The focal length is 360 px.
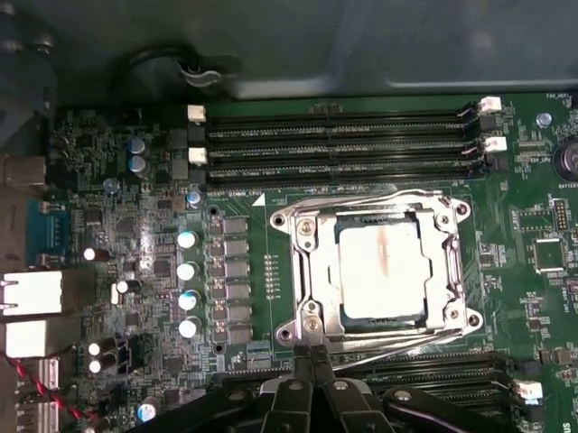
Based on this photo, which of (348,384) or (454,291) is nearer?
(348,384)

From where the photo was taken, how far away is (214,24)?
0.434ft

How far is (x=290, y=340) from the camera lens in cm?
17.1

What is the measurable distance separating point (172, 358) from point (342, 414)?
0.342 feet

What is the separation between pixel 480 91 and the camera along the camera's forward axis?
19.1 centimetres

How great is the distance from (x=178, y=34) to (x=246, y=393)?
130mm

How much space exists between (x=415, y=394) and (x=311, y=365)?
0.044 m

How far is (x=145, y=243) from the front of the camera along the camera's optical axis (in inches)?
6.83

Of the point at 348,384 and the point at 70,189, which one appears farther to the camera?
the point at 70,189

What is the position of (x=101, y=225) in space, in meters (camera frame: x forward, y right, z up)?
(0.174, -0.092, -0.002)

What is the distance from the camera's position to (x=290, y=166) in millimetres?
180

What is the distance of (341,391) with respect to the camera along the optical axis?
0.349ft

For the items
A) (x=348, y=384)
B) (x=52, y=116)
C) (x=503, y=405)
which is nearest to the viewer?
(x=348, y=384)

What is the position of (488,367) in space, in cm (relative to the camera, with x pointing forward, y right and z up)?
(17.2, 9.7, -7.1)

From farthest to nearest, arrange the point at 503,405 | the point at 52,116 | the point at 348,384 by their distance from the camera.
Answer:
1. the point at 503,405
2. the point at 52,116
3. the point at 348,384

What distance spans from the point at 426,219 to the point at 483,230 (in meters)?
0.034

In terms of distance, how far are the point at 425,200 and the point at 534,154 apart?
6.8cm

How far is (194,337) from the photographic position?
0.170m

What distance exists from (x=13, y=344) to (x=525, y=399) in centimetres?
21.7

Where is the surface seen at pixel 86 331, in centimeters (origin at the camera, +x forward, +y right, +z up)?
(16.8, -9.6, -5.2)

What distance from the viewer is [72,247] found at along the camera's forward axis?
171mm

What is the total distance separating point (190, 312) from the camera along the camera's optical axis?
170 mm

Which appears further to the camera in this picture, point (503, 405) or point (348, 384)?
point (503, 405)
